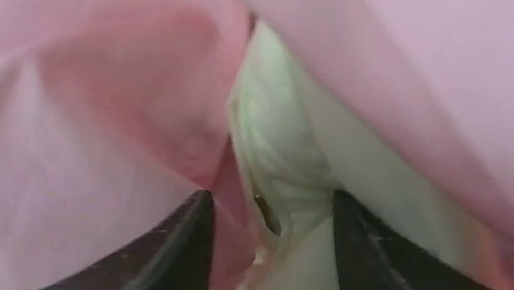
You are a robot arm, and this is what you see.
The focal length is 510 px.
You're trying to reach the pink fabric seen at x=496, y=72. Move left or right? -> Right
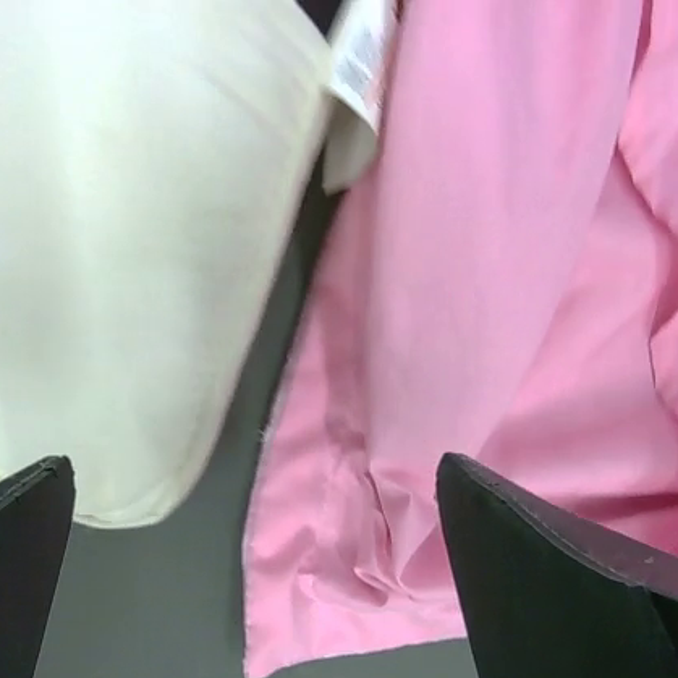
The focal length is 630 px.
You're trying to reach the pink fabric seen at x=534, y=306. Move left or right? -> Right
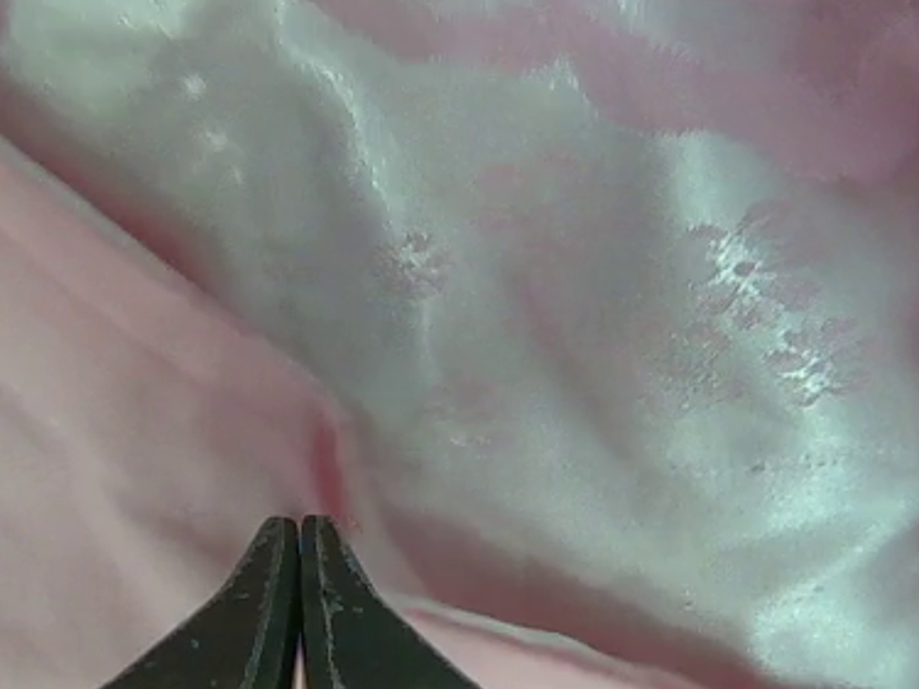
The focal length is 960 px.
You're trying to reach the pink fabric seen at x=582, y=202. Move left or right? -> Right
